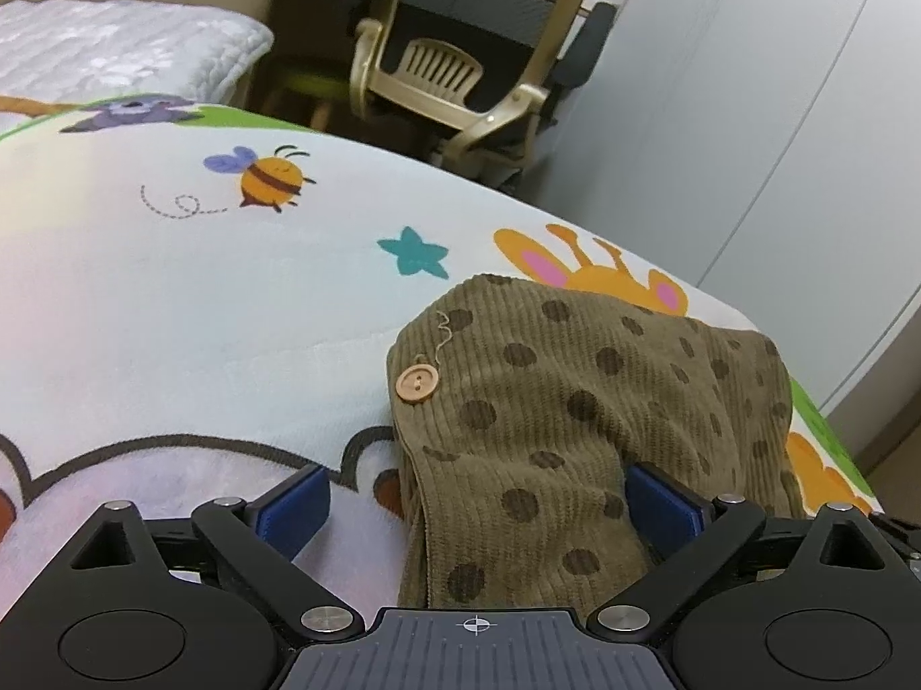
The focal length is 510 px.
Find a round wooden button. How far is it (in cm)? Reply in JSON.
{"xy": [417, 381], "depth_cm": 13.7}
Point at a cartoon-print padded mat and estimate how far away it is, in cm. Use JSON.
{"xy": [158, 310], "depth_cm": 17.9}
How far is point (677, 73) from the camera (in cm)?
100.3
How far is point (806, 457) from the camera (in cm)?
31.0
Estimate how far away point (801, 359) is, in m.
0.744
